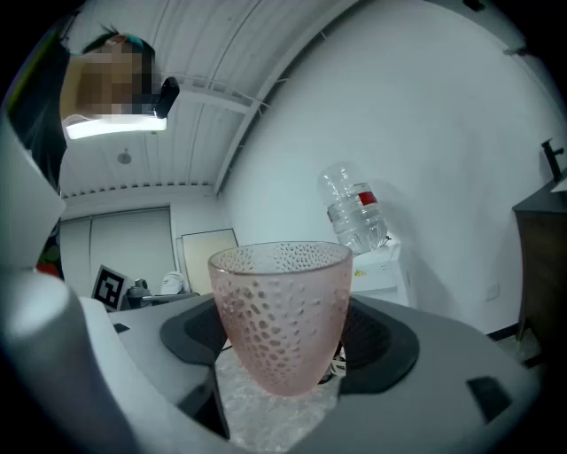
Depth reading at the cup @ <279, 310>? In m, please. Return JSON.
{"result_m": 0.049}
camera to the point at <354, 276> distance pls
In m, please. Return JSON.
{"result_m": 0.510}
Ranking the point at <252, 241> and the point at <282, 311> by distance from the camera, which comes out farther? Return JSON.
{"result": "point at <252, 241>"}
